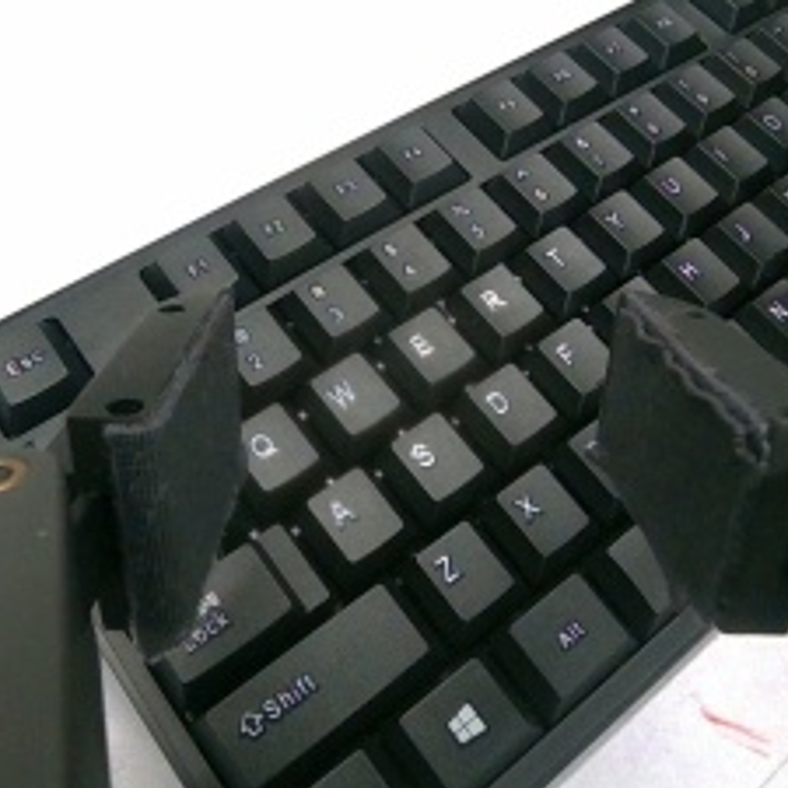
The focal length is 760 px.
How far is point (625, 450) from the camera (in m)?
0.102
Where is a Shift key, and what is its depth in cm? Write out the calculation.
Position in the image: (271, 733)
Endpoints: (221, 774), (412, 626)
Span in pixels = √((412 − 221)² + (774 − 626)²) = 242 px
Actual span ≈ 3.8 cm
Depth = focal length × actual span / span in pixels = 760 × 3.8 / 242 = 11.9 cm
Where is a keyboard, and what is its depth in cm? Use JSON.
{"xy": [446, 621], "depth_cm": 13.0}
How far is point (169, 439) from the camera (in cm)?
8.0
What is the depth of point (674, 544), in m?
0.092
